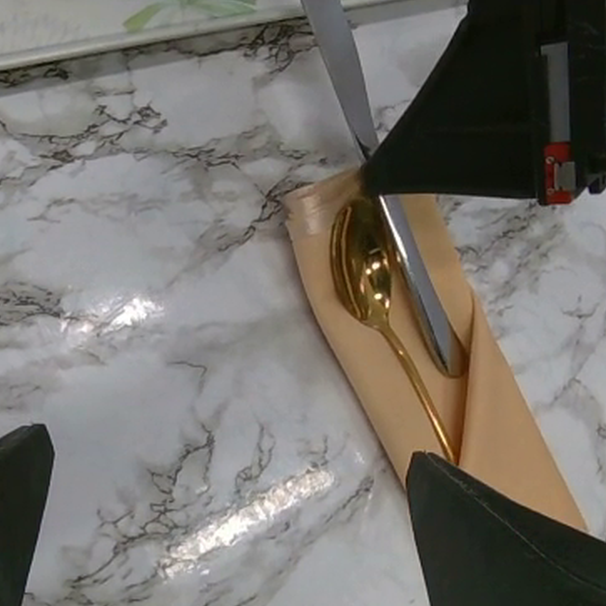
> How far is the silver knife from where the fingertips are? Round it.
20 centimeters.
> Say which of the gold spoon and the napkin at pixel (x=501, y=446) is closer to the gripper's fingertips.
The gold spoon.
